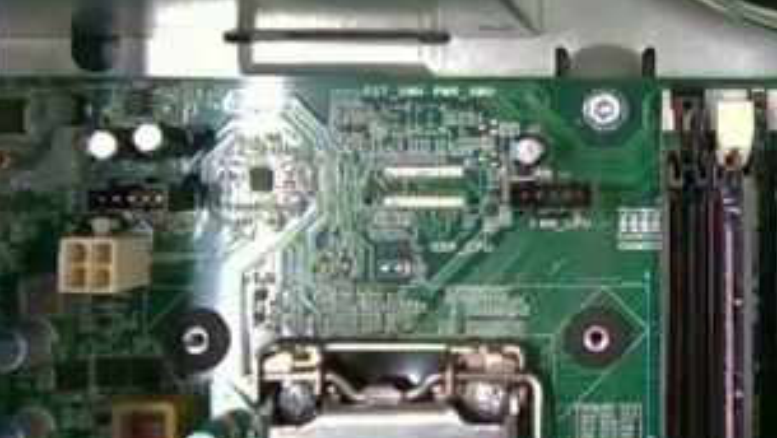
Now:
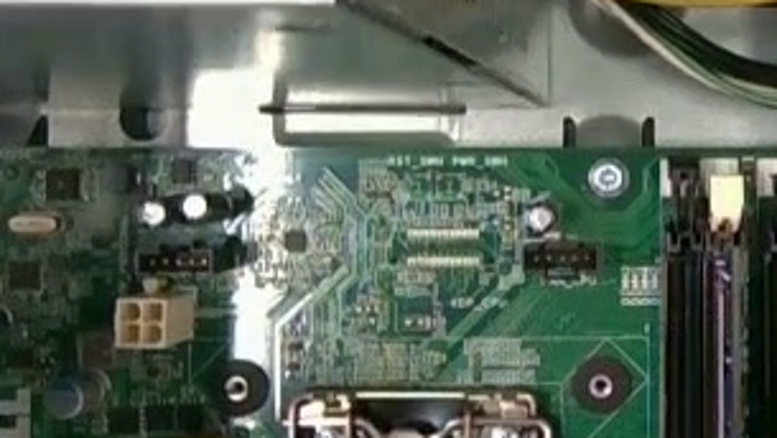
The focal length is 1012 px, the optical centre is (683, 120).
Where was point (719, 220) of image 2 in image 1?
[727, 151]
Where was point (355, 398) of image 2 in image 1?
[326, 351]
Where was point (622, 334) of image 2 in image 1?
[620, 282]
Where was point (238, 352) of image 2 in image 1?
[197, 301]
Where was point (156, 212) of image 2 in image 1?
[106, 144]
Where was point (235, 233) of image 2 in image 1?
[194, 170]
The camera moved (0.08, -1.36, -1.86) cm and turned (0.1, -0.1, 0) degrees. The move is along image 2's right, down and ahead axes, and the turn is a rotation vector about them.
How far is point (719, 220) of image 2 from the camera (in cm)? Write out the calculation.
Same point in image 1: (727, 151)
Lens distortion: small
Corrected for the turn = (727, 151) rotated by (-0.1, 0.1, 0) degrees = (729, 153)
Parallax in y = 153 − 220 = -67 px
Pixels from centre = 153 − 120 = 33 px
Depth = (focal length × move down − pixels from centre × move ahead) ÷ parallax = (1012 × (-1.36) − 33 × (-1.86)) ÷ (-67) = (-1376.32 − (-61.38)) ÷ (-67) = -1314.94 ÷ (-67) = 19.6 cm
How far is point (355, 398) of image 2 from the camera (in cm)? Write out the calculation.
Same point in image 1: (326, 351)
Lens distortion: small
Corrected for the turn = (326, 351) rotated by (-0.1, 0.1, 0) degrees = (328, 353)
Parallax in y = 353 − 398 = -45 px
Pixels from centre = 353 − 120 = 233 px
Depth = (focal length × move down − pixels from centre × move ahead) ÷ parallax = (1012 × (-1.36) − 233 × (-1.86)) ÷ (-45) = (-1376.32 − (-433.38)) ÷ (-45) = -942.94 ÷ (-45) = 21.0 cm
